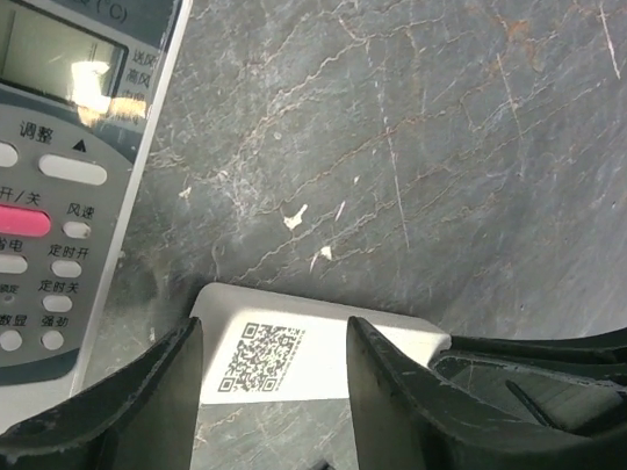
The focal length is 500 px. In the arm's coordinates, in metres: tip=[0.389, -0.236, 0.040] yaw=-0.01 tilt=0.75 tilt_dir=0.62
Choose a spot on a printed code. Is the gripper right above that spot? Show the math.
Printed code: at (266, 349)
Where the gripper would land: (253, 311)
Offset right in the picture ≈ 0.004 m
Offset up in the picture ≈ -0.017 m
Picture right, in the arm's axes = (cos(yaw), sin(yaw)) = (cos(-0.01), sin(-0.01)) = (1.000, -0.010)
Picture up, in the arm's axes = (-sin(yaw), cos(yaw)) = (0.010, 1.000)
Move = offset right × picture right + offset up × picture up = 0.004 × (1.000, -0.010) + (-0.017) × (0.010, 1.000) = (0.004, -0.017) m
Target = tip + move = (0.389, -0.236) + (0.004, -0.017) = (0.393, -0.253) m
Distance to move = √(0.004² + (-0.017)²) = 0.017 m
Lined up (within 0.02 m)? 0.017 < 0.02, so yes
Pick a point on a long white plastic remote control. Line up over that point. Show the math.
Long white plastic remote control: at (20, 70)
Where the gripper would land: (253, 311)
Offset right in the picture ≈ -0.052 m
Offset up in the picture ≈ 0.074 m
Picture right, in the arm's axes = (cos(yaw), sin(yaw)) = (cos(-0.01), sin(-0.01)) = (1.000, -0.010)
Picture up, in the arm's axes = (-sin(yaw), cos(yaw)) = (0.010, 1.000)
Move = offset right × picture right + offset up × picture up = -0.052 × (1.000, -0.010) + 0.074 × (0.010, 1.000) = (-0.051, 0.075) m
Target = tip + move = (0.389, -0.236) + (-0.051, 0.075) = (0.338, -0.161) m
Distance to move = √((-0.051)² + 0.075²) = 0.091 m
Lined up to begin with (within 0.02 m)? 0.091 ≥ 0.02, so no
